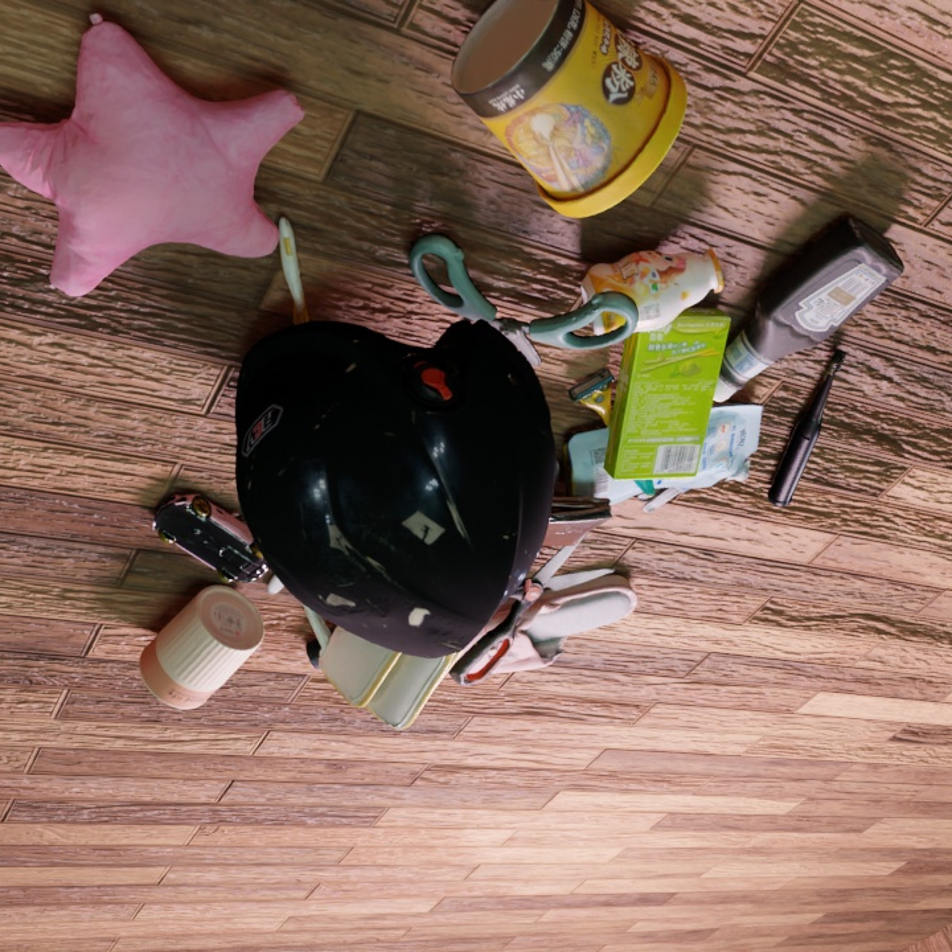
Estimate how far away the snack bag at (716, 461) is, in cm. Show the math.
Edge pixels: (569, 478), (758, 442)
Actual size ≈ 18.5 cm
Apparent size = √((758 - 569)² + (478 - 442)²) = 192 px
Focal length ≈ 1210 px
Depth = focal length × actual size / apparent size = 1210 × 18.5 / 192 = 116.6 cm
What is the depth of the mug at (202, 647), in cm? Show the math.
Edge pixels: (249, 599), (154, 696)
Actual size ≈ 13.6 cm
Apparent size = √((249 - 154)² + (696 - 599)²) = 136 px
Depth = focal length × actual size / apparent size = 1210 × 13.6 / 136 = 121.0 cm
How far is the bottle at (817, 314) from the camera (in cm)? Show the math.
Edge pixels: (713, 399), (890, 244)
Actual size ≈ 20.4 cm
Apparent size = √((890 - 713)² + (399 - 244)²) = 235 px
Depth = focal length × actual size / apparent size = 1210 × 20.4 / 235 = 105.0 cm
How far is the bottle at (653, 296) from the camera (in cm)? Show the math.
Edge pixels: (582, 291), (723, 289)
Actual size ≈ 11.3 cm
Apparent size = √((723 - 582)² + (291 - 289)²) = 141 px
Depth = focal length × actual size / apparent size = 1210 × 11.3 / 141 = 97.0 cm
